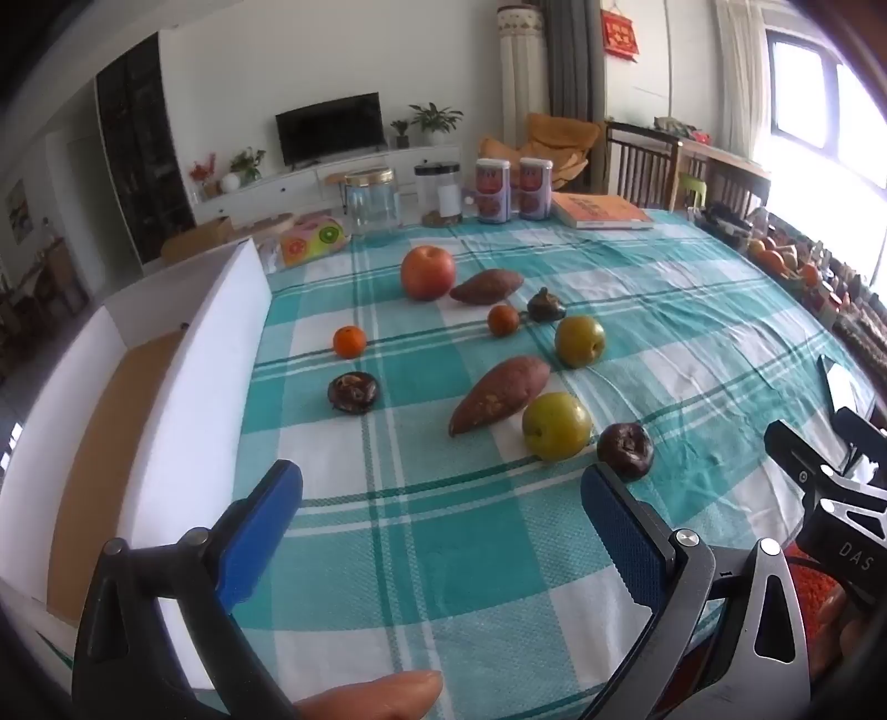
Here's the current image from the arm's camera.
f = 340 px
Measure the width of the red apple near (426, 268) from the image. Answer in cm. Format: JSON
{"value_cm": 6.6}
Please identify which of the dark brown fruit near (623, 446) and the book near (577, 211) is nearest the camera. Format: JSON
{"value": "dark brown fruit"}
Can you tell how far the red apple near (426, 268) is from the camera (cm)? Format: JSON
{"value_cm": 38.4}
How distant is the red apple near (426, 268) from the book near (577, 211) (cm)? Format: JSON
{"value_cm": 39.1}
